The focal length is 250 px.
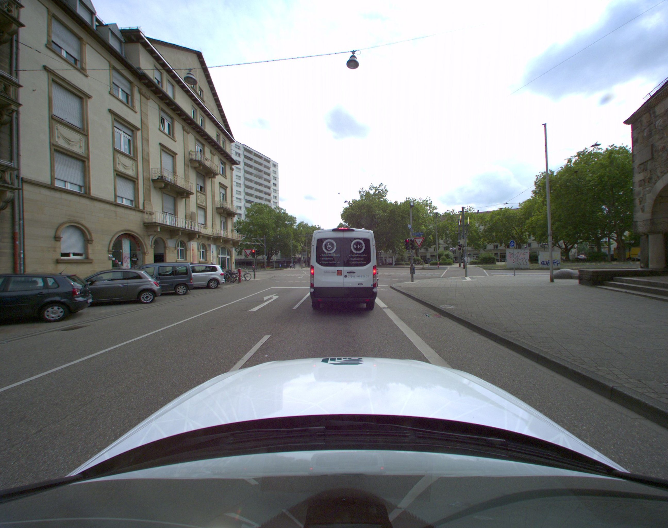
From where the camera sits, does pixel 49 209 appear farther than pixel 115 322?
Yes

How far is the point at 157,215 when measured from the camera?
66.2ft

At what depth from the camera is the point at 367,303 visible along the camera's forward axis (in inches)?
311

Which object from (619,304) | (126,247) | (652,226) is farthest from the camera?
(126,247)

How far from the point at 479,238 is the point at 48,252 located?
279 ft

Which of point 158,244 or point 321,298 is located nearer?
point 321,298

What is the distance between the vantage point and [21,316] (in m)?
7.30

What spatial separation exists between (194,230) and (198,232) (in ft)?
1.33

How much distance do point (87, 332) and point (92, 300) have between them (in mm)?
3229

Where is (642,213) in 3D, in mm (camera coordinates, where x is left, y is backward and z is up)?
(-11849, -9747, 1871)

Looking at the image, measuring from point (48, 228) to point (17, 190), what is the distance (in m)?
2.65

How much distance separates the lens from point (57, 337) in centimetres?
612

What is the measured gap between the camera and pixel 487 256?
170 ft

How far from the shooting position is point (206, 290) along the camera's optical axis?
51.7 feet

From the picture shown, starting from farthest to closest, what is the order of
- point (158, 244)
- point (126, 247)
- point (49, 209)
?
point (158, 244) > point (126, 247) > point (49, 209)

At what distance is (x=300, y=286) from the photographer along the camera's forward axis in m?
16.9

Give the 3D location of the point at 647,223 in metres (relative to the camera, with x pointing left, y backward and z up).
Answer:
(-11.63, -9.40, 1.46)

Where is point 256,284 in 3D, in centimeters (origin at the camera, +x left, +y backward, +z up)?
(668, -2022, -173)

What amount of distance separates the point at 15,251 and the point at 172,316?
9944 mm

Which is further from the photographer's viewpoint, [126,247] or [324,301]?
[126,247]

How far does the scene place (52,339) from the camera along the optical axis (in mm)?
5960

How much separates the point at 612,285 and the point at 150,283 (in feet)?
61.2

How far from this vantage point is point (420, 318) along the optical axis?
684 centimetres
